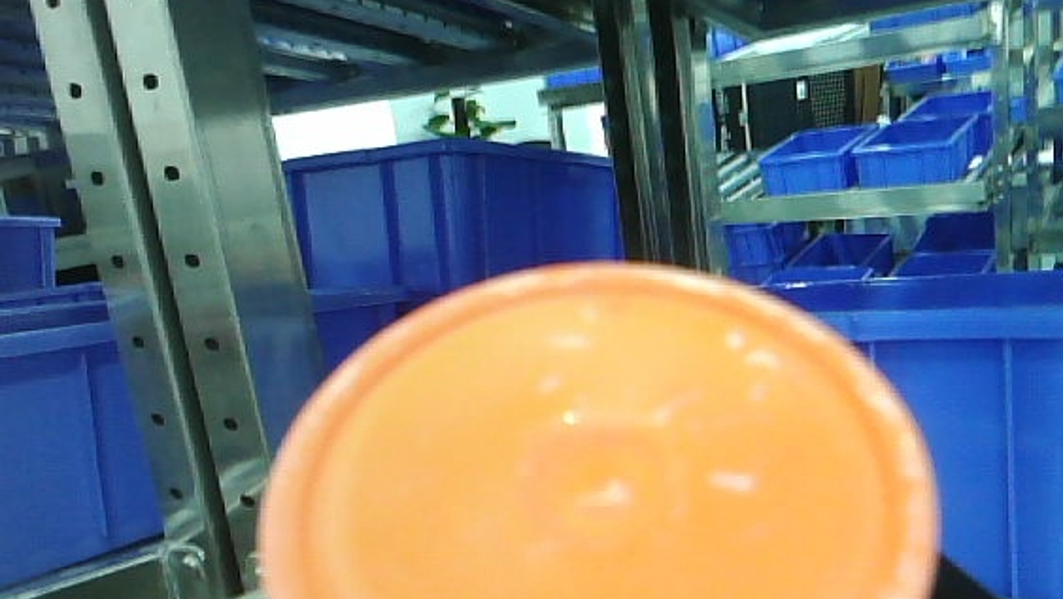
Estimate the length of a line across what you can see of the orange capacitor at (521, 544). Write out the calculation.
Real size ≈ 5.6 cm
Edges: (261, 544), (935, 544)
Apparent size = 935 − 261 = 674 px
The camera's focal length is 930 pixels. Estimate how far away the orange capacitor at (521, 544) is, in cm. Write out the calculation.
Depth = focal length × real size / apparent size = 930 × 5.6 / 674 = 7.7 cm
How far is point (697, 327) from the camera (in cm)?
9.0
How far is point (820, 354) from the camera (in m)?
0.090
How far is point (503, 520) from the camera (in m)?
0.079
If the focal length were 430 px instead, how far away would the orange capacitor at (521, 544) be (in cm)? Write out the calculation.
Depth = focal length × real size / apparent size = 430 × 5.6 / 674 = 3.6 cm
